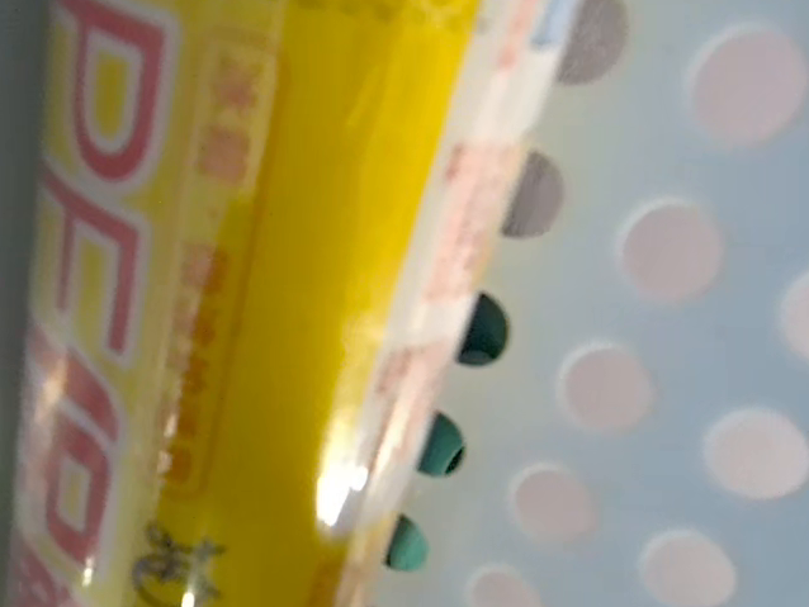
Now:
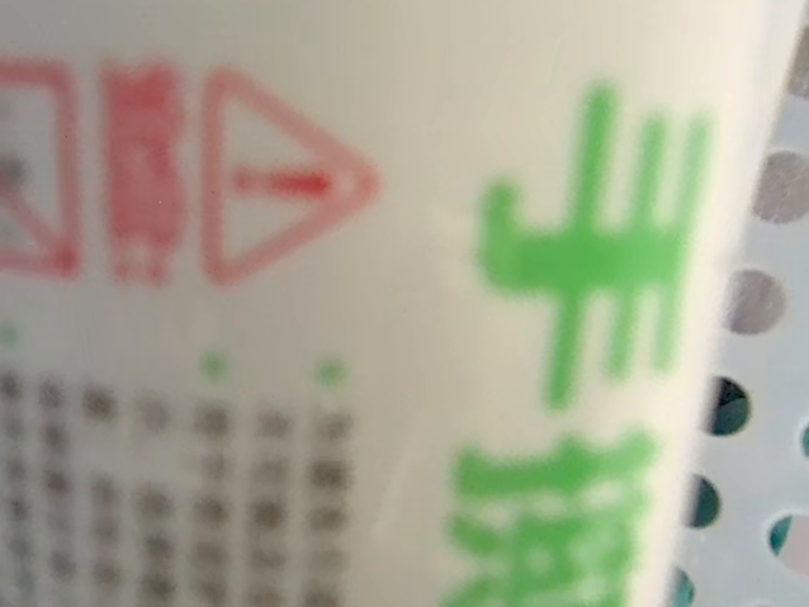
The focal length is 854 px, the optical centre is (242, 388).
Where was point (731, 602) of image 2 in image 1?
[462, 568]
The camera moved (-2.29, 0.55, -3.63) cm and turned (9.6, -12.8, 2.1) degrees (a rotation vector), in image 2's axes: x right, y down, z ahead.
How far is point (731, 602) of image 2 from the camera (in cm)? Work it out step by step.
In image 1: (462, 568)
Lens distortion: small, but non-square pixels can throw off triangulation
Estimated depth ≈ 12.6 cm
